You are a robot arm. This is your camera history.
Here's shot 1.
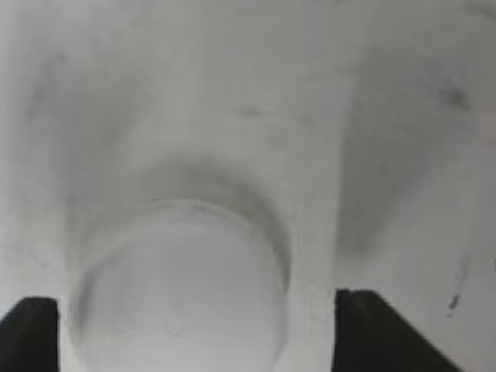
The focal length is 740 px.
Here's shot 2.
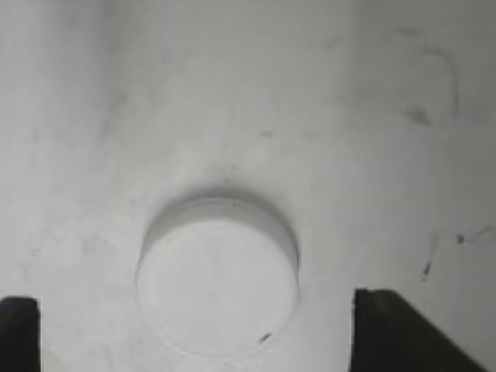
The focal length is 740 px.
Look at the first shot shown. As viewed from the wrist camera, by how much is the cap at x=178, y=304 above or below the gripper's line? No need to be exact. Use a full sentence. The TCP, moving up or down in the tool frame to center on the cap at x=178, y=304, needs to go 3 mm up.
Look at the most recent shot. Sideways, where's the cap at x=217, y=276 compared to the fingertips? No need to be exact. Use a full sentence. Centering the tool tip on the cap at x=217, y=276 calls for a sideways translation of 6 mm to the right.
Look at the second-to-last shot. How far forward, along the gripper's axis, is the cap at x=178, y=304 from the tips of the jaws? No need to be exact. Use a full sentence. Only counting the approach direction, the cap at x=178, y=304 is forward of the fingertip plane by 9 mm.
